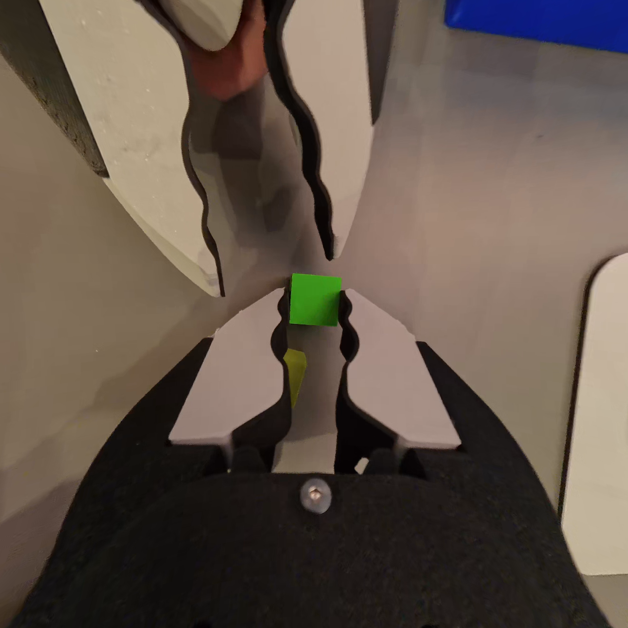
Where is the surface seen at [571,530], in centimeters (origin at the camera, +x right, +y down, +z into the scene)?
(18.0, 15.2, 18.5)

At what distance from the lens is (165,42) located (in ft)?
0.214

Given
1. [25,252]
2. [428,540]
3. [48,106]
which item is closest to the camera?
[428,540]

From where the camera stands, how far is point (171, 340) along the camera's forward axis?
155 millimetres

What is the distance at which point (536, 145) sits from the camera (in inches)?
6.55

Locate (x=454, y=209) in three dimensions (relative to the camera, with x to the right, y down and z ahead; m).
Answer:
(0.088, -0.065, 0.165)

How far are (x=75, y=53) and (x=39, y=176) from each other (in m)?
0.124

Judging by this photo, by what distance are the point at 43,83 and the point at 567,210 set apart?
25.4cm

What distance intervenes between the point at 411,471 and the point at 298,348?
4.20 inches

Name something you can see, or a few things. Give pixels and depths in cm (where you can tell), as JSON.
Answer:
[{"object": "bright green foam cube", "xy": [314, 301], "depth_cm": 13.2}, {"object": "yellow-green cube", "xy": [295, 370]}]

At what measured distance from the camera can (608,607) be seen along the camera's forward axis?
0.644 feet

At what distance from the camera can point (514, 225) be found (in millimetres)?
169

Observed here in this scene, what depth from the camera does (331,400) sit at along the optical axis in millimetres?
167

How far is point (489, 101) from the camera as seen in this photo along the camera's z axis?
16.2 centimetres

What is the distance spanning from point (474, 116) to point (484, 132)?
0.011 m

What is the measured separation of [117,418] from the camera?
0.156m

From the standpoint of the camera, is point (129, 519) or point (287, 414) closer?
point (129, 519)

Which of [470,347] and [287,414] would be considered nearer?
[287,414]
